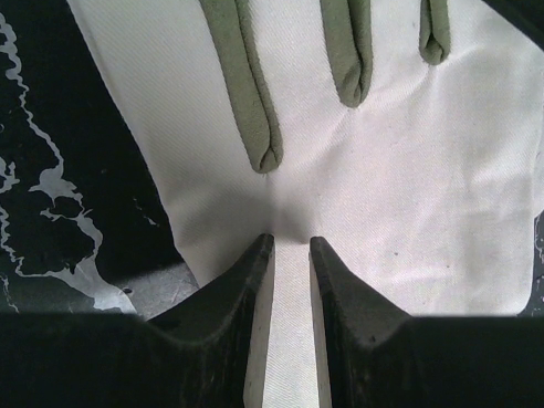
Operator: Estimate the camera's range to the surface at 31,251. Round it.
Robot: 12 centimetres
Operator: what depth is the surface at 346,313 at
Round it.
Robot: 8 centimetres
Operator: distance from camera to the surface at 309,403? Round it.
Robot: 18 centimetres
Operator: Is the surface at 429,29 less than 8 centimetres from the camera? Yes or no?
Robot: No
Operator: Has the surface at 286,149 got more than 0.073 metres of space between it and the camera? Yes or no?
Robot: Yes
